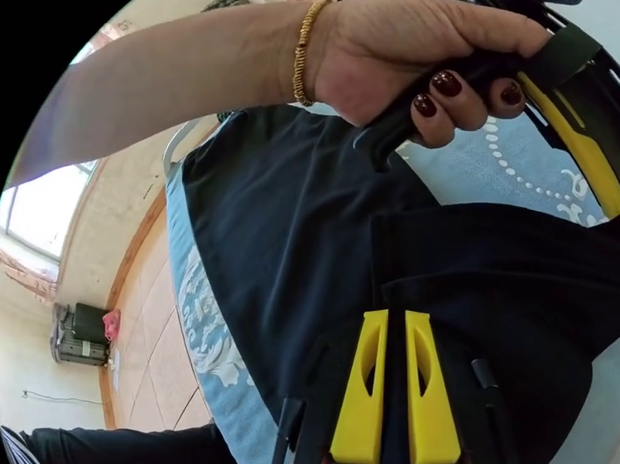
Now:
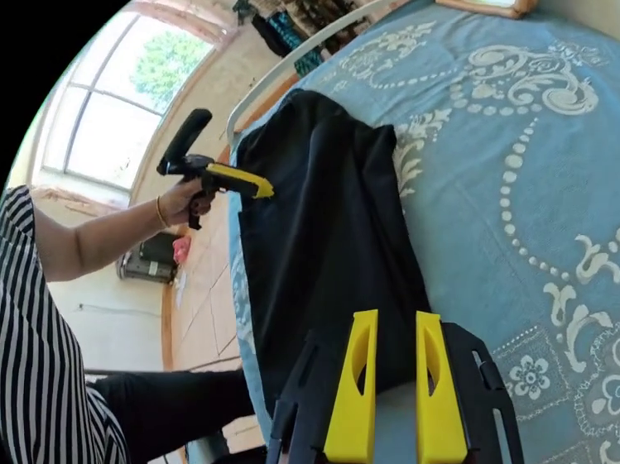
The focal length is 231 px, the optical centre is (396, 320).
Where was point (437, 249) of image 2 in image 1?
[450, 197]
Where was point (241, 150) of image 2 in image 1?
[187, 163]
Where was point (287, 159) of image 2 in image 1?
[244, 163]
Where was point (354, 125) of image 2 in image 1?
[322, 120]
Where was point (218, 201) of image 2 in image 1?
[144, 266]
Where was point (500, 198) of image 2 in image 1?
[490, 153]
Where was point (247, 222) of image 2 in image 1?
[198, 233]
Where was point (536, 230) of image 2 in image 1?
[529, 171]
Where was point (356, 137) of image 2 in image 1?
[328, 128]
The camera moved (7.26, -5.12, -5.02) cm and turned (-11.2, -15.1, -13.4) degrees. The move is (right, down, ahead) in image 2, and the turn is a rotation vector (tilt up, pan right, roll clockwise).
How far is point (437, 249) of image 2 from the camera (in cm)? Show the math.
Match in image 1: (450, 197)
Lens distortion: too large to triangulate
Depth ≈ 17.4 cm
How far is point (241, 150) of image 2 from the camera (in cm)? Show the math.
Match in image 1: (187, 163)
Lens distortion: too large to triangulate
Depth ≈ 28.2 cm
